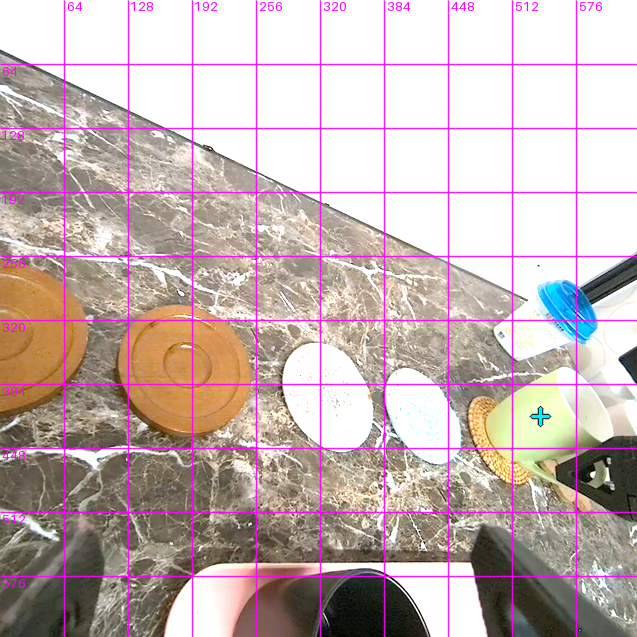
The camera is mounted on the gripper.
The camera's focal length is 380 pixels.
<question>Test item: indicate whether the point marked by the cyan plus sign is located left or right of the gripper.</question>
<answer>right</answer>
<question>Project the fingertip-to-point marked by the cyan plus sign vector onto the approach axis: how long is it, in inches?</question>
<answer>10.4 inches</answer>
